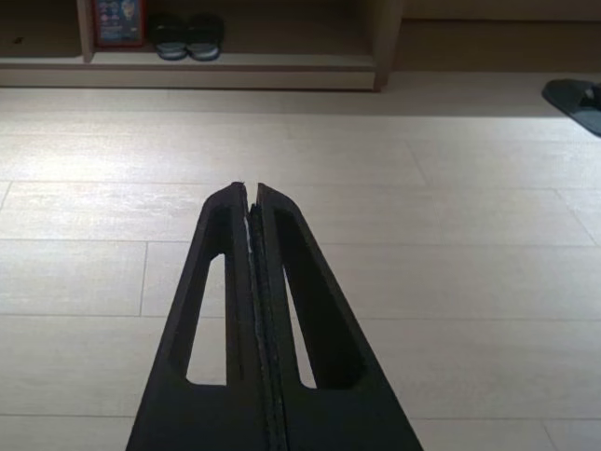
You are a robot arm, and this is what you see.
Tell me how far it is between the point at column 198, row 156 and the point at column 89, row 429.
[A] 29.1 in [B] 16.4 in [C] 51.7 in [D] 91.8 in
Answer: A
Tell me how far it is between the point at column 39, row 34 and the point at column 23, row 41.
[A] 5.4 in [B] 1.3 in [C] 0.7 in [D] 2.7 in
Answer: D
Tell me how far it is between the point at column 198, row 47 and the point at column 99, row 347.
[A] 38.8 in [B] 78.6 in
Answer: A
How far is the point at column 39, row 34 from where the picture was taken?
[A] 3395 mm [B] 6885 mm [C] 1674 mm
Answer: C
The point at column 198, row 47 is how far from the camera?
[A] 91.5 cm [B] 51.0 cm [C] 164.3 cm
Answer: C
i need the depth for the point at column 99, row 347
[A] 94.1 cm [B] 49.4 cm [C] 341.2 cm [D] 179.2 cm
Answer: A
